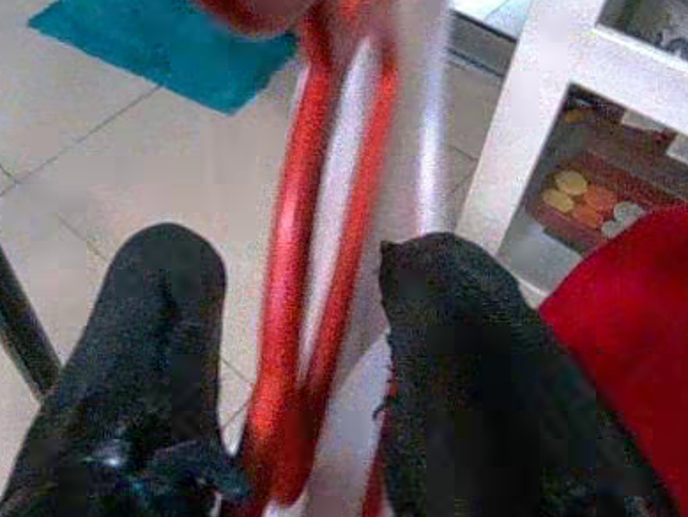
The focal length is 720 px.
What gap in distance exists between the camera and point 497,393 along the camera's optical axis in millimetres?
70

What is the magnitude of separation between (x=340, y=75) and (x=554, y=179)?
0.78 meters

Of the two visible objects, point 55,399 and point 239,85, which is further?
point 239,85

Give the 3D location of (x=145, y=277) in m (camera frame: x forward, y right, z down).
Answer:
(0.078, -0.022, 0.002)

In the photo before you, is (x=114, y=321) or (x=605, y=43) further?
(x=605, y=43)

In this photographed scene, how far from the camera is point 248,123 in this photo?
3.595ft

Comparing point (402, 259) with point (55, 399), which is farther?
point (402, 259)

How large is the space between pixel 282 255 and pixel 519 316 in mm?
29

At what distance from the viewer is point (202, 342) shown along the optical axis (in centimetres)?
7.5

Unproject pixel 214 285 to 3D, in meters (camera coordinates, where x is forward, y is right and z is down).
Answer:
(0.084, -0.016, 0.003)

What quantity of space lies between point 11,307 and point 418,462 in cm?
29.7

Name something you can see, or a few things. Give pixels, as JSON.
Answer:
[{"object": "red hanger", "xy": [310, 232]}]

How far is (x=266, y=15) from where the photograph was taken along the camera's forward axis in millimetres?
64

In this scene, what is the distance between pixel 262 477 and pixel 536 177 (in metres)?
0.79

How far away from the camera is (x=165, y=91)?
113.1 centimetres

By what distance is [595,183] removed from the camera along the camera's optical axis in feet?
2.64

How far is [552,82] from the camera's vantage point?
0.68 m

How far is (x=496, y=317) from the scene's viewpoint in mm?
77
